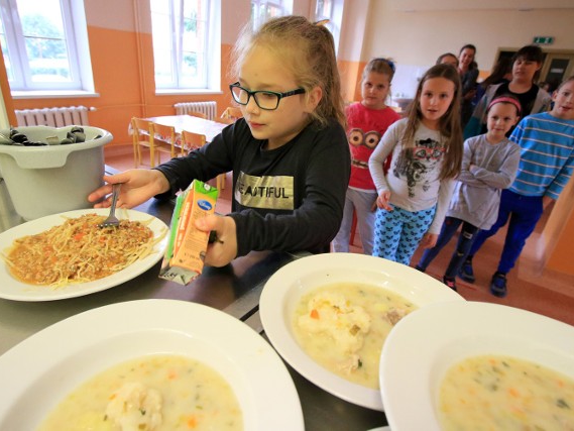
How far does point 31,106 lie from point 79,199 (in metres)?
4.16

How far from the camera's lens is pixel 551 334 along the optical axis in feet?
1.72

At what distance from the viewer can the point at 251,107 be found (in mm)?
935

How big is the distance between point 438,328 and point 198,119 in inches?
172

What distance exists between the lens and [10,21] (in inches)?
148

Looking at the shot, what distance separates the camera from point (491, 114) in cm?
206

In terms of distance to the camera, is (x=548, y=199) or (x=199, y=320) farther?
(x=548, y=199)

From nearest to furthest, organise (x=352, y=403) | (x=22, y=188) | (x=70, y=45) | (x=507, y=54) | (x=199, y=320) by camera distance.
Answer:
(x=352, y=403) → (x=199, y=320) → (x=22, y=188) → (x=70, y=45) → (x=507, y=54)

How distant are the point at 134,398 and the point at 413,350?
38 cm

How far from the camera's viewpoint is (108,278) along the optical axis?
677mm

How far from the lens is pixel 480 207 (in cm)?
219

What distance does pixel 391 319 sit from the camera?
67cm

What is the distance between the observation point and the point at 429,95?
1699 millimetres

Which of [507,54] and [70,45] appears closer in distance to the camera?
[70,45]

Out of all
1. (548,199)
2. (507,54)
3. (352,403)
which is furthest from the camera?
(507,54)

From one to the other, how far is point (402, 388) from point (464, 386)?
14 cm

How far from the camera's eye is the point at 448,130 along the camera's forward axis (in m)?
1.74

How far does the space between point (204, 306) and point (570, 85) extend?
2736 millimetres

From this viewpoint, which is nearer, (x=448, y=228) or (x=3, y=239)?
(x=3, y=239)

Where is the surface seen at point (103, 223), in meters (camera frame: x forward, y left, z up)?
(0.86, 0.48, -0.02)

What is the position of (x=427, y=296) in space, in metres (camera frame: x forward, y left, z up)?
(0.72, -0.30, -0.17)

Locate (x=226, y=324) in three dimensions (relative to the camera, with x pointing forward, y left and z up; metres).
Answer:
(0.56, 0.10, -0.18)

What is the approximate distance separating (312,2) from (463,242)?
23.6 feet
